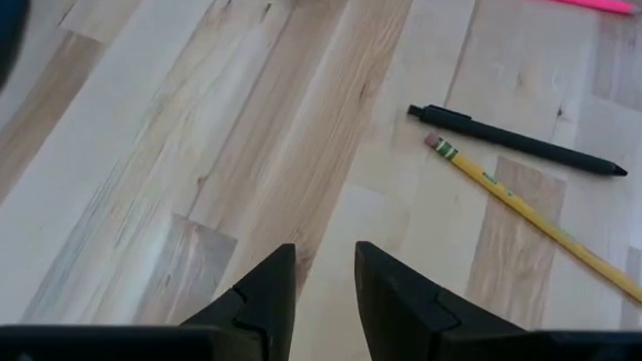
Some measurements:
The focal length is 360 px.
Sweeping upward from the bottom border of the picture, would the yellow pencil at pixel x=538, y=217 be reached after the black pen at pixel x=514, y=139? No.
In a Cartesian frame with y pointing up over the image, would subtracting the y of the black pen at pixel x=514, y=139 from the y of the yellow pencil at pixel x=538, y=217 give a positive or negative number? Negative.
